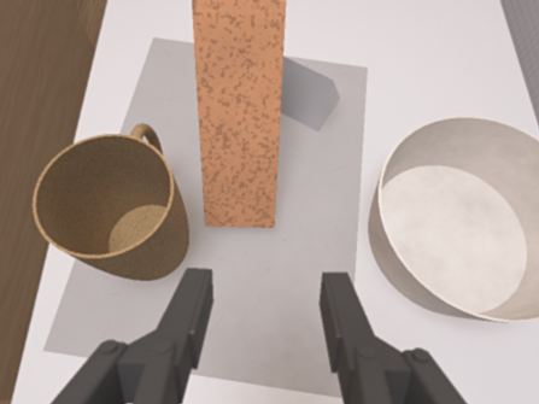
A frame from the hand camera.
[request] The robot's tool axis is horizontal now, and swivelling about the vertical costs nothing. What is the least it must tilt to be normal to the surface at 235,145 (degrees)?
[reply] 39
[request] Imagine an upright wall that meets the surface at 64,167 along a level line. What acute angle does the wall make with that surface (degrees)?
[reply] 0
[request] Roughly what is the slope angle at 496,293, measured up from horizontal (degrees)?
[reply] 0
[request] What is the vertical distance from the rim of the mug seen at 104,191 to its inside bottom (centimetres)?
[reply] 11.3
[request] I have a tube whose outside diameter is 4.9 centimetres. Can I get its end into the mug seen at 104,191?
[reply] yes
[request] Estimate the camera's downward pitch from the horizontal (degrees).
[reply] 66
